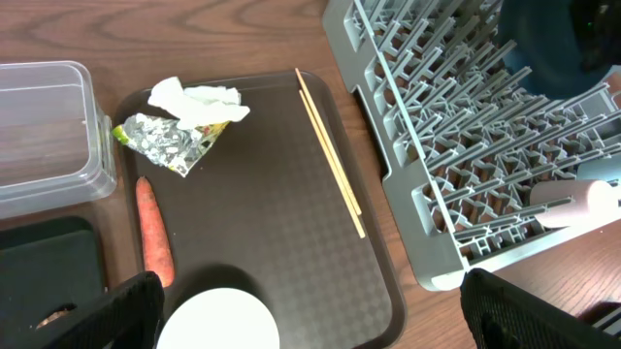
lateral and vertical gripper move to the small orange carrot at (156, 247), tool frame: left by 0.173 metres / down by 0.154 metres
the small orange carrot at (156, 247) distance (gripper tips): 0.310 metres
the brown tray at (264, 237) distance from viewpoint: 0.406 metres
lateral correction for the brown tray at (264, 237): left
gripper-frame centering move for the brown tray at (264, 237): left by 0.062 metres / down by 0.180 metres
